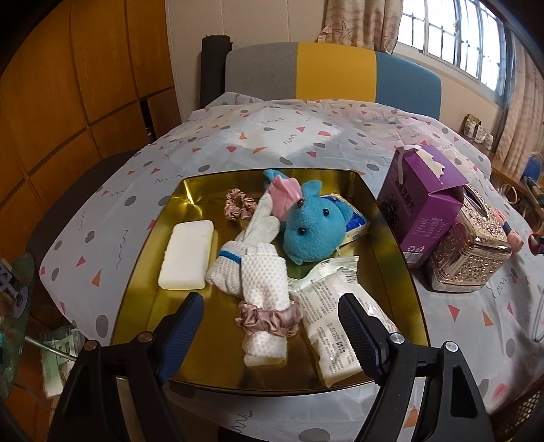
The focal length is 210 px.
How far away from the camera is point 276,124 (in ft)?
1.705

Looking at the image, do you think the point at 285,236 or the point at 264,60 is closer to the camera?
the point at 285,236

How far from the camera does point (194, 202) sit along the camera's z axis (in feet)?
1.097

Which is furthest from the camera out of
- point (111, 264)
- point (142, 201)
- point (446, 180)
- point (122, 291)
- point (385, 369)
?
point (142, 201)

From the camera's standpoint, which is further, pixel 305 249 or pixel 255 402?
pixel 305 249

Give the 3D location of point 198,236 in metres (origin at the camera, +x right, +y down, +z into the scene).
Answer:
(-0.092, -0.002, 0.257)

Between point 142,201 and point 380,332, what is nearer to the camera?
point 380,332

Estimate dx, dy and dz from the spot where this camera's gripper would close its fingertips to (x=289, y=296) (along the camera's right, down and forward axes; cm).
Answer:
(1.7, 1.8, 5.1)

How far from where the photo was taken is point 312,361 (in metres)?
0.168

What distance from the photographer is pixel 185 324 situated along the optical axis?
8.7 centimetres

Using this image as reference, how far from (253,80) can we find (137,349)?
112.1 cm

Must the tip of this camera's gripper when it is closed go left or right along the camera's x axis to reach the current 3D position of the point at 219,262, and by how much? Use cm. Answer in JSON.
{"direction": "left", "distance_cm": 5.1}

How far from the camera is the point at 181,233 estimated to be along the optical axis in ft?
0.855

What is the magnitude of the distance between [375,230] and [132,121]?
1261 millimetres

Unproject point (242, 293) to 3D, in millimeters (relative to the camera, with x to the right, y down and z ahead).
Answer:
(-27, 55, 199)

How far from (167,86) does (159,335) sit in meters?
1.566

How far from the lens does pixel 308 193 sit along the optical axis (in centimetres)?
23.4

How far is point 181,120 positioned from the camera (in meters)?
1.282

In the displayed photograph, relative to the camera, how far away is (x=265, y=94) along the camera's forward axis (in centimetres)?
84.9

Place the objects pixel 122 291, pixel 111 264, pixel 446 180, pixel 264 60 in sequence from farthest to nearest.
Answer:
pixel 264 60, pixel 111 264, pixel 122 291, pixel 446 180

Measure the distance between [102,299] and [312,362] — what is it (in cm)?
28.4

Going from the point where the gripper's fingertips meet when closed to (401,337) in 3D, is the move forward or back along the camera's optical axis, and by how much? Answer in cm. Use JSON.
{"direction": "back", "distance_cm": 6.2}

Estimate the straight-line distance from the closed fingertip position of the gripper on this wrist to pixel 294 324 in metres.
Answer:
0.057

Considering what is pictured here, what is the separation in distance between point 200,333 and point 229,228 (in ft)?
0.488

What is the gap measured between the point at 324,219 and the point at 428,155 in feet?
0.510

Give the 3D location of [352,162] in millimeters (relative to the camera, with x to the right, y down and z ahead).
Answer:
(185, -169, 421)

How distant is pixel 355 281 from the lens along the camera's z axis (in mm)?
185
